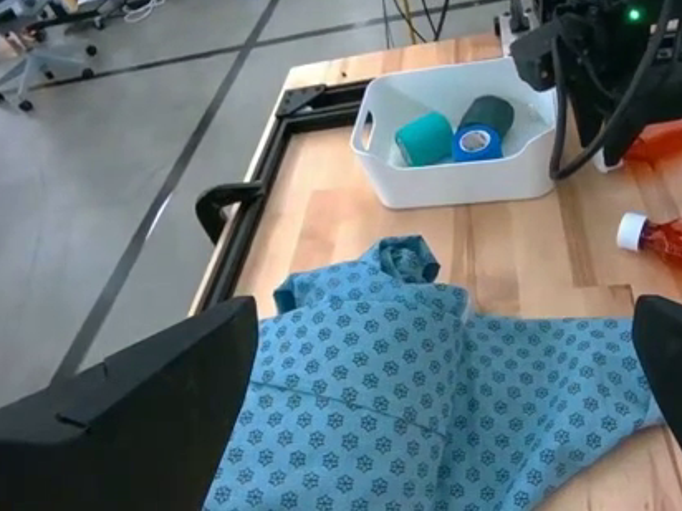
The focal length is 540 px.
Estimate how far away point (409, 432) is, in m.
0.324
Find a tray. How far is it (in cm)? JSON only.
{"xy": [457, 184], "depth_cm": 50.9}
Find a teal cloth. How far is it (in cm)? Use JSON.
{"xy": [429, 366], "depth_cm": 34.2}
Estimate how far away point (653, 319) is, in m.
0.100
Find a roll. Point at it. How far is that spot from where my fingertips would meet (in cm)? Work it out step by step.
Where the fingertips would meet: pixel (450, 315), depth: about 11.0 cm
Roll: pixel (422, 138), depth: about 55.0 cm
Ahead = object depth - fingertip depth = 55.0 - 11.0 = 44.0 cm
Right of the fingertips: about 1.3 cm
Down from the fingertips: about -10.5 cm
Total distance = sqrt(ahead^2 + right^2 + down^2) = sqrt(44.0^2 + 1.3^2 + (-10.5)^2) = 45.3 cm
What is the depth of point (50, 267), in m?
2.040
